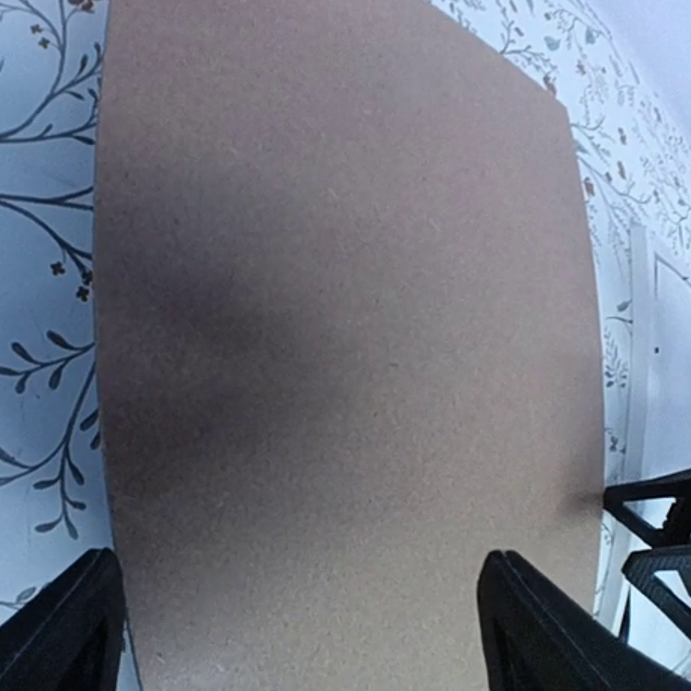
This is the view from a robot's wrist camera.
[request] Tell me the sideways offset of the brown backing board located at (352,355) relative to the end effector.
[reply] Around 17mm right.
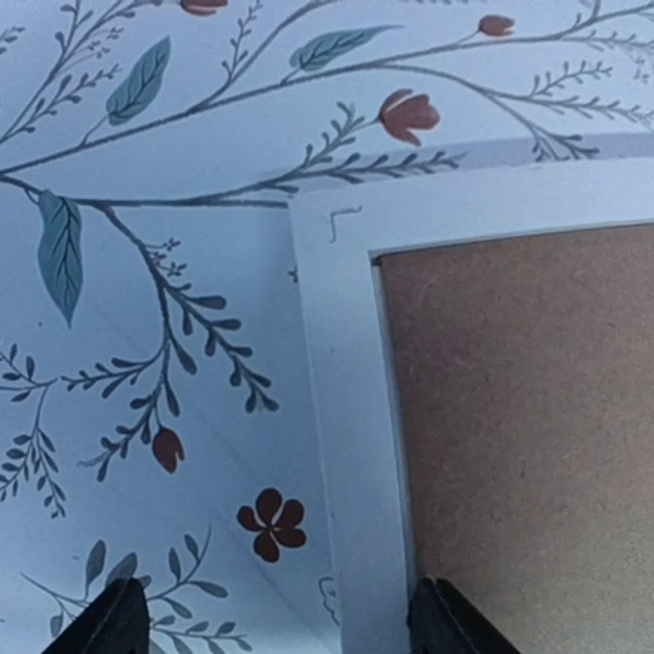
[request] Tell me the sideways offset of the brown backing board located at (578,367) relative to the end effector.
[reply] Around 64mm right.
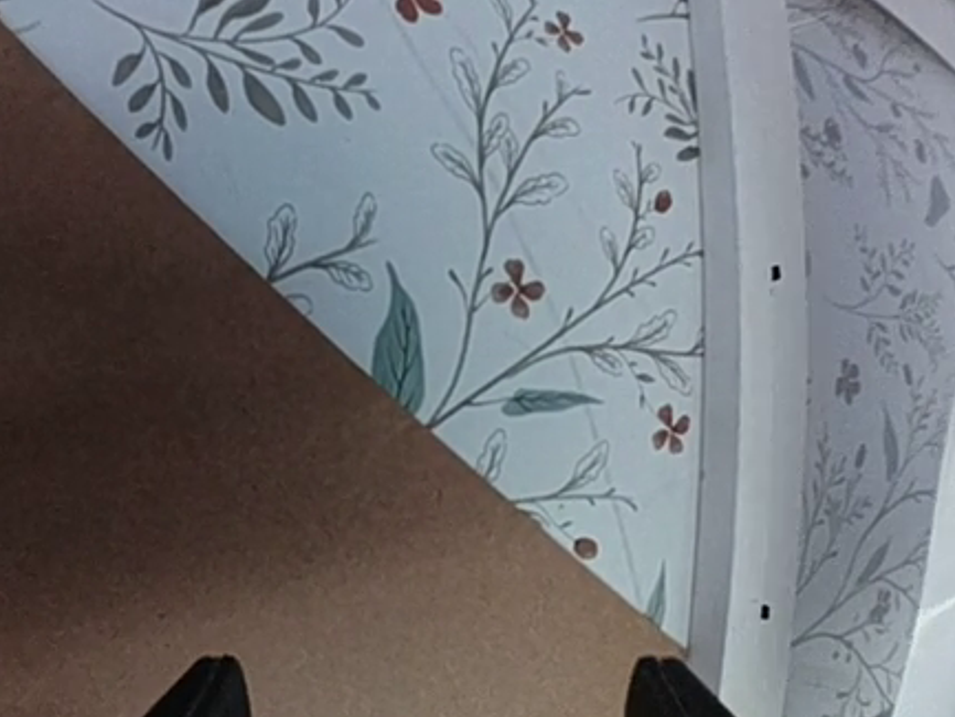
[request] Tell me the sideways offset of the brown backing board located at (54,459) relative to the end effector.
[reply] Around 75mm left.
